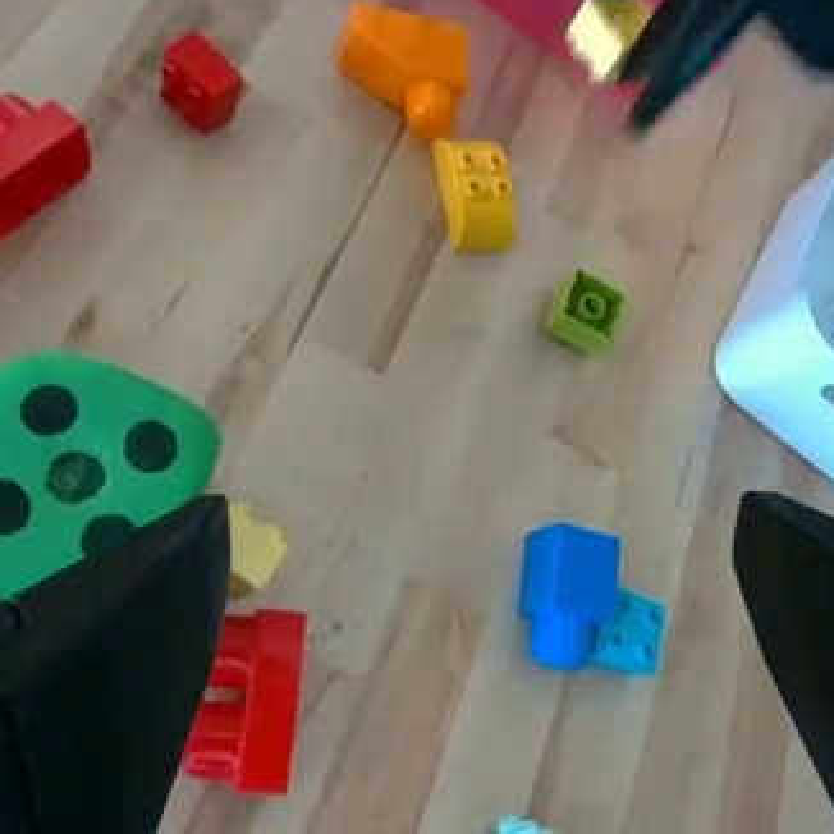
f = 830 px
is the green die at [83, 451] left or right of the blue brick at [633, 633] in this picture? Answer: left
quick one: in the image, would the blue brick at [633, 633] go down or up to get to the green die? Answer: up
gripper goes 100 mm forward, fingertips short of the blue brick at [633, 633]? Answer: yes
